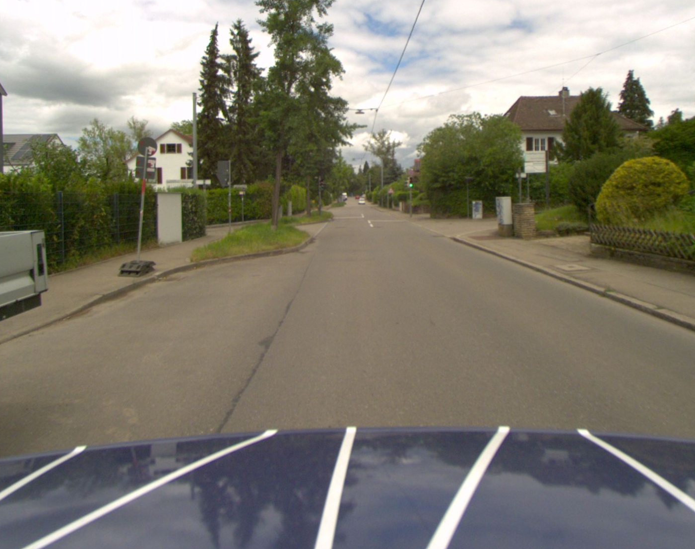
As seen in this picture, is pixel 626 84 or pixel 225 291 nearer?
pixel 225 291

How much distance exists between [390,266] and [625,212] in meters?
5.70

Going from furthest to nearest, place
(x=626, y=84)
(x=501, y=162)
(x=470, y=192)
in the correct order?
(x=626, y=84) → (x=470, y=192) → (x=501, y=162)

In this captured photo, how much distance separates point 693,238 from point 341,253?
8753 millimetres

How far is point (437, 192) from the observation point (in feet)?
102

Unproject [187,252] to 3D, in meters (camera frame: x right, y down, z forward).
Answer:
(-4.94, -0.75, 14.07)

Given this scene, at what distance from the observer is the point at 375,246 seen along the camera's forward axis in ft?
50.1

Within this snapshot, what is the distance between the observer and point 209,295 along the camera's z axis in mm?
8486

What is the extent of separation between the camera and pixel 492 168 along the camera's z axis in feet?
88.9

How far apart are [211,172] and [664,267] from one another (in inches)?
1161

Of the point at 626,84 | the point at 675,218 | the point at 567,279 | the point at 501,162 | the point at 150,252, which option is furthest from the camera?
the point at 626,84

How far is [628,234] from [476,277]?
346 cm

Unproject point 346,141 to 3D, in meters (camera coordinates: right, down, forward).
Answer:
(-0.09, -10.34, 33.75)

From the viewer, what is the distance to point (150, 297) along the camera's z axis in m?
8.64

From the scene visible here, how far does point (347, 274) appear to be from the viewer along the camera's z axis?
10.0 metres

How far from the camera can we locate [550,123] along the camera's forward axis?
122 feet

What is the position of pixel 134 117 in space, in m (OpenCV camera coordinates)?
(-26.00, -19.15, 52.89)

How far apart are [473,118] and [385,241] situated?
1519cm

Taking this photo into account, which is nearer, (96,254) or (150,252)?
(96,254)

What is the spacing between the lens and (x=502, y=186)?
91.4ft

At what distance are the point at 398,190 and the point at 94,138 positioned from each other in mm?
37383

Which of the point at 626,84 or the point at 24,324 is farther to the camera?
the point at 626,84

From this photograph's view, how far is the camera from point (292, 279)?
32.0ft
